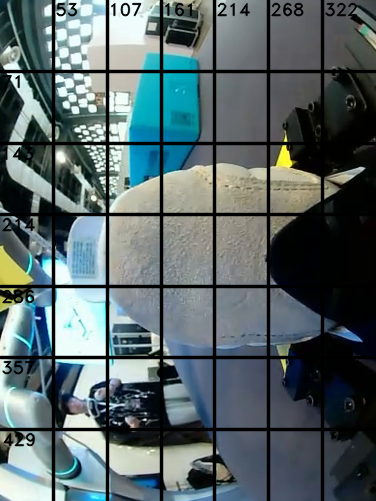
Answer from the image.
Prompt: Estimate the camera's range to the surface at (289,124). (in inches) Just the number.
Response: 2.8

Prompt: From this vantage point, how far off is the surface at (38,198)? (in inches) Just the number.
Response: 155.4

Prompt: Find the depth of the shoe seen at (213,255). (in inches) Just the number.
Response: 2.6

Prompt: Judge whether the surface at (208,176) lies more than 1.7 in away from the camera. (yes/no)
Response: yes

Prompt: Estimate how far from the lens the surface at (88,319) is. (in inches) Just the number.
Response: 64.4

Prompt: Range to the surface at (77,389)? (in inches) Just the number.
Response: 126.0

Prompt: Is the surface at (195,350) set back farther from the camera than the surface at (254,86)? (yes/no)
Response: yes

